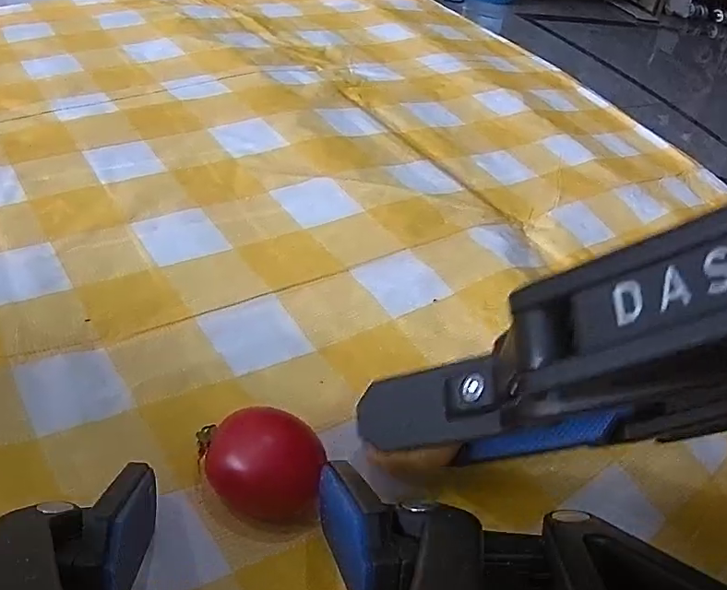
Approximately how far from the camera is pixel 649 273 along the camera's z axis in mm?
96

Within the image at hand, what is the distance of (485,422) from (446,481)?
6.1 centimetres

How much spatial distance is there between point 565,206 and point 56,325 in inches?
9.86

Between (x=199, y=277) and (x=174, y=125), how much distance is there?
0.111m

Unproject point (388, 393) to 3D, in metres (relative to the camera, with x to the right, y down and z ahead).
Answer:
(0.006, 0.023, 0.164)

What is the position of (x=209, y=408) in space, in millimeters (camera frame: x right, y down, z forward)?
(-44, 33, 194)

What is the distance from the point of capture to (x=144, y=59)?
362 millimetres

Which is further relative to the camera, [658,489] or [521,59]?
[521,59]

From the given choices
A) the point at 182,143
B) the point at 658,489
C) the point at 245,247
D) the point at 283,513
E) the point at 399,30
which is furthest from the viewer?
the point at 399,30

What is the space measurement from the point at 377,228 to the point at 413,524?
0.616 feet

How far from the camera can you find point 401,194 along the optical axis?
307mm

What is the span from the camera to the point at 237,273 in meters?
0.243

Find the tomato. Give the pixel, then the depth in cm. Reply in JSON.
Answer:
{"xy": [267, 462], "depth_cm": 16.2}

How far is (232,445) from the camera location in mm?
164

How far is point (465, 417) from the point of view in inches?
5.71

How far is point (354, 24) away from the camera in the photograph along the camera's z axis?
19.07 inches

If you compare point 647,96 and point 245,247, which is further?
point 647,96

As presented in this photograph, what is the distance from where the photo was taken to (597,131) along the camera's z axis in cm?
44.7
